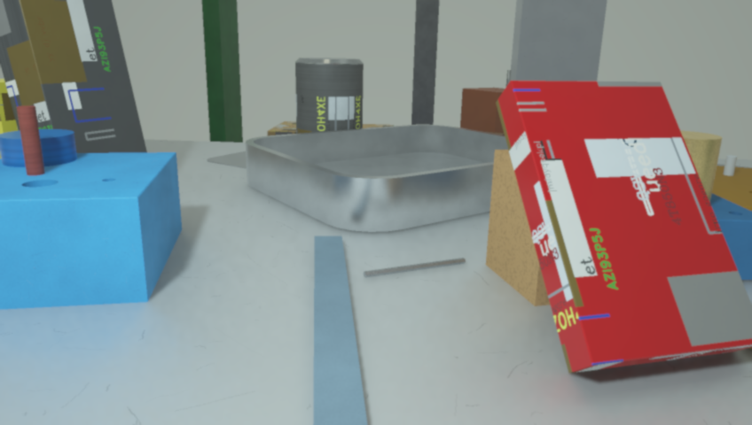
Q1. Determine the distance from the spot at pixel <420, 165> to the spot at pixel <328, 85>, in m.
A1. 0.127 m

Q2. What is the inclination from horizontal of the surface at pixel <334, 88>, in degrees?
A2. 90 degrees

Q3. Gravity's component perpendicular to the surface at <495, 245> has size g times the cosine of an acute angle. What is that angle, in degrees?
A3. 90 degrees

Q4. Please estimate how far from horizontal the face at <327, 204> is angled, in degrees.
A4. 90 degrees

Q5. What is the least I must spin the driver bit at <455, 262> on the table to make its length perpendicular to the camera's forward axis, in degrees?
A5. 23 degrees

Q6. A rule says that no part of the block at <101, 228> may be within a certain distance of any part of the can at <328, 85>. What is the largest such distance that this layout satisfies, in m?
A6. 0.243 m

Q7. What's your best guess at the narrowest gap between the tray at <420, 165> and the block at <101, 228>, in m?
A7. 0.090 m

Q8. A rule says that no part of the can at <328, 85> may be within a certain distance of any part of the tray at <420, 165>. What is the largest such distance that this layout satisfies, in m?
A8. 0.007 m

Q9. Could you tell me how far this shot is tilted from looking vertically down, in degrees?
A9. 74 degrees

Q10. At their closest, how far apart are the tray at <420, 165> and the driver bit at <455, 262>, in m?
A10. 0.066 m

